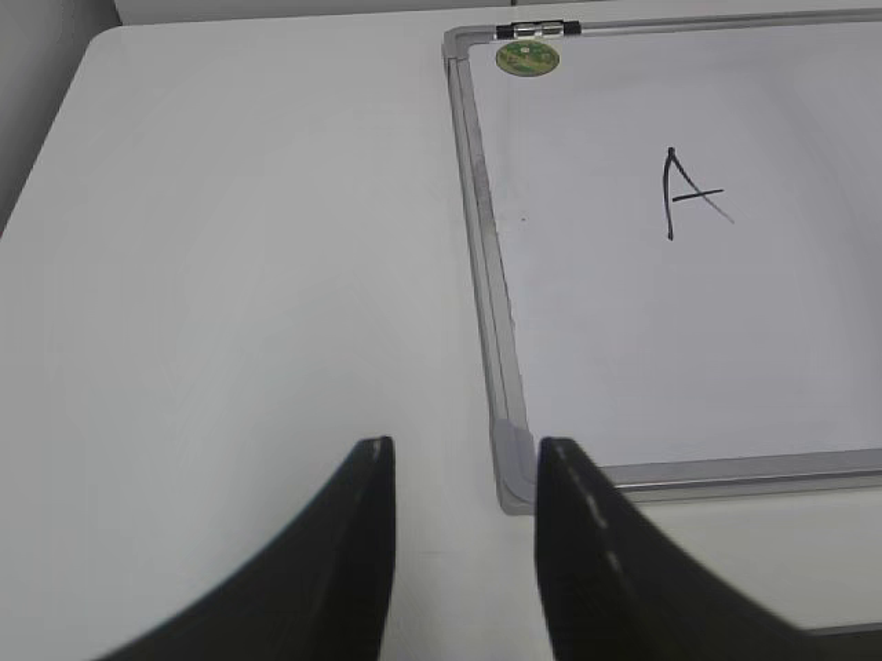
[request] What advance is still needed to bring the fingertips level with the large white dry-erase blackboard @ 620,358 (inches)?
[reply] ~10.3 in
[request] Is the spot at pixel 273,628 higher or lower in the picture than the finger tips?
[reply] lower
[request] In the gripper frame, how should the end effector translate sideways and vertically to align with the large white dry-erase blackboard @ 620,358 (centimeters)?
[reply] right by 10.1 cm; down by 9.5 cm
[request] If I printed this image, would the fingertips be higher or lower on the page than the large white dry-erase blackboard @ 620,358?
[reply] lower
